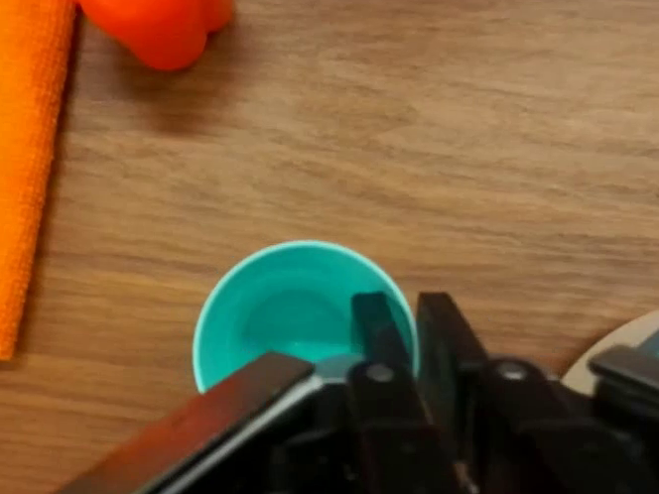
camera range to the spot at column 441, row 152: 24.2 centimeters
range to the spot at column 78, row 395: 22.6 centimeters
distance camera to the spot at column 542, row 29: 24.8 centimeters
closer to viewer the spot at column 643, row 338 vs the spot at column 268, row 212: The spot at column 643, row 338
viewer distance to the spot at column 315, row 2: 24.4 centimeters
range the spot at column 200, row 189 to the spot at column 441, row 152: 7.9 centimeters
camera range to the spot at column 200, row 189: 23.6 centimeters
